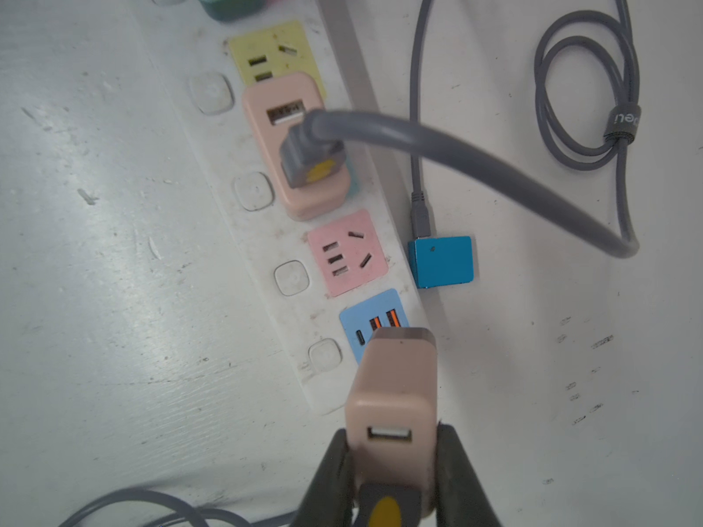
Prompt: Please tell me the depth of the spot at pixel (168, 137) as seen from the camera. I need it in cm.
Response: The z-distance from the camera to the spot at pixel (168, 137) is 17.2 cm.

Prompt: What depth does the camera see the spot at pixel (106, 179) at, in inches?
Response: In camera coordinates, the spot at pixel (106, 179) has a depth of 6.7 in.

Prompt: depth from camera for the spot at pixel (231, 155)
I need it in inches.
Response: The camera sees the spot at pixel (231, 155) at a depth of 5.7 in.

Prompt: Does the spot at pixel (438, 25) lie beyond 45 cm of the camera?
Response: no

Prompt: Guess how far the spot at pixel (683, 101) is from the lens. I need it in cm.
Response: Seen from the camera, the spot at pixel (683, 101) lies at a depth of 23.7 cm.

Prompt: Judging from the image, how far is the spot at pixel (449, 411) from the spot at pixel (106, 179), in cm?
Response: The actual distance between the spot at pixel (449, 411) and the spot at pixel (106, 179) is close to 25.7 cm.

